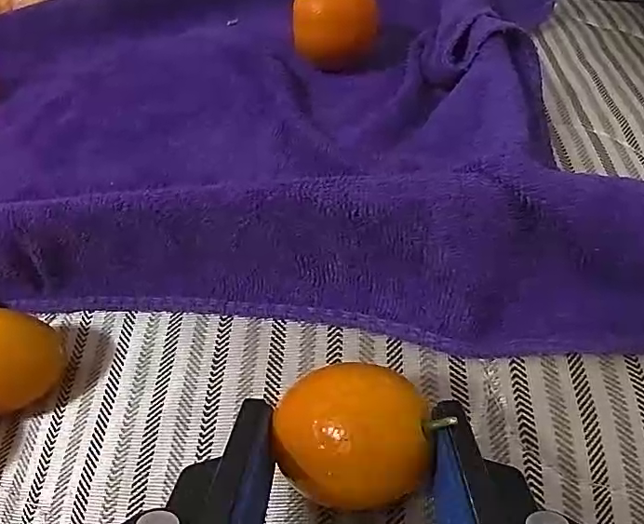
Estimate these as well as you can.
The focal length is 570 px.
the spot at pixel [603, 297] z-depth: 13.3 centimeters
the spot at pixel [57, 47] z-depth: 30.8 centimeters
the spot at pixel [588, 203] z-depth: 12.9 centimeters
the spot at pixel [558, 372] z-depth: 13.5 centimeters
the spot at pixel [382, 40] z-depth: 25.2 centimeters
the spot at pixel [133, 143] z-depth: 22.6 centimeters
